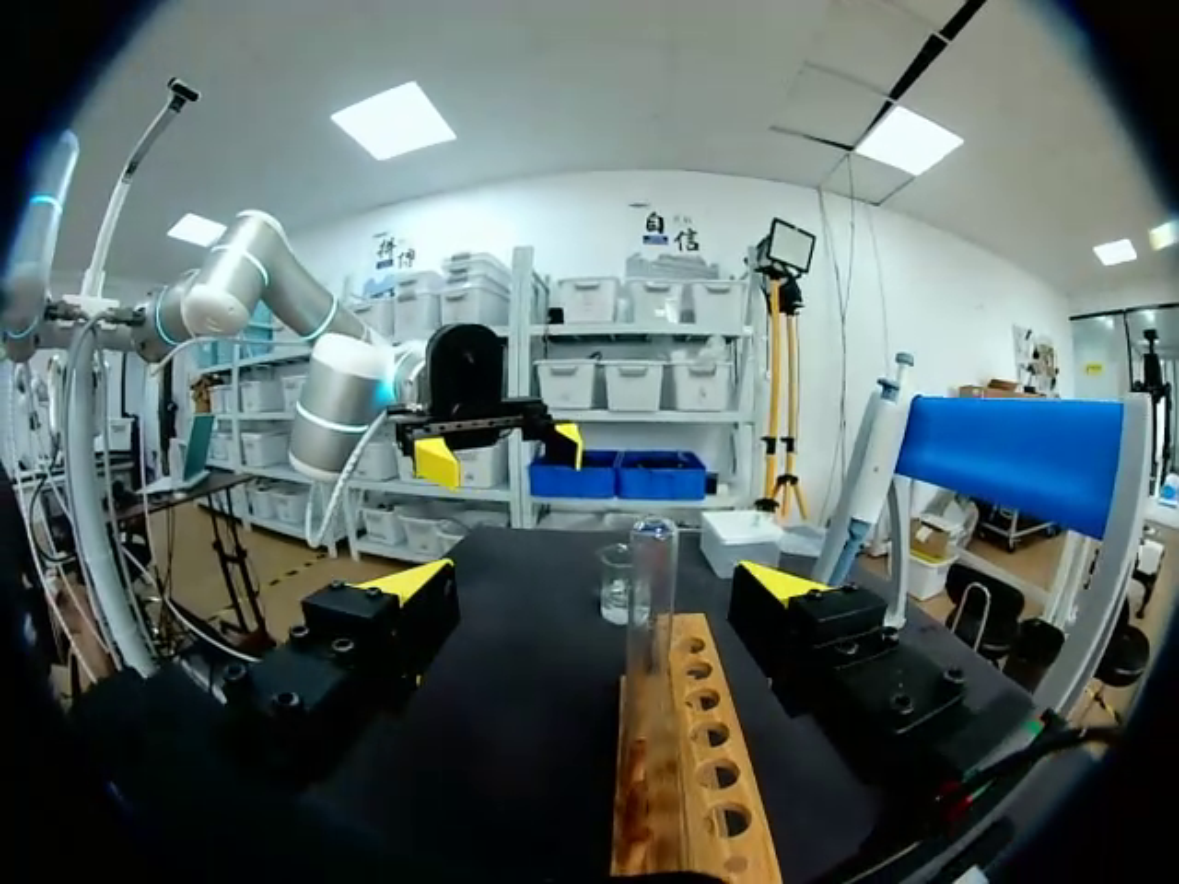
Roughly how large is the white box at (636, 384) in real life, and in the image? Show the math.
True span ≈ 25.3 cm
Edge pixels: (607, 384), (662, 384)
Apparent span = 662 − 607 = 55 px
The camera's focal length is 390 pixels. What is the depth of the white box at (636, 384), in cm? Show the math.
Depth = focal length × true span ÷ apparent span = 390 × 25.3 ÷ 55 = 179.4 cm
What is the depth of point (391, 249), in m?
2.442
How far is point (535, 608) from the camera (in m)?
0.451
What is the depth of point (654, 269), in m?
2.286
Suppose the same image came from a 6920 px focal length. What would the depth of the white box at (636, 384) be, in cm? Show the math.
Depth = focal length × true span ÷ apparent span = 6920 × 25.3 ÷ 55 = 3183.2 cm
